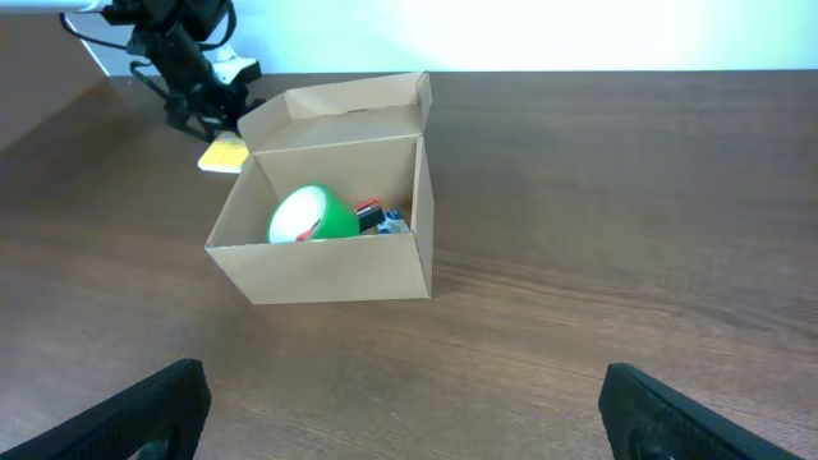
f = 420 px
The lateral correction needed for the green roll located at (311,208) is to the left.
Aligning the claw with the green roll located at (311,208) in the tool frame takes 0.10 m to the left and 0.08 m down.
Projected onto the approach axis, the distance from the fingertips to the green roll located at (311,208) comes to 0.32 m.
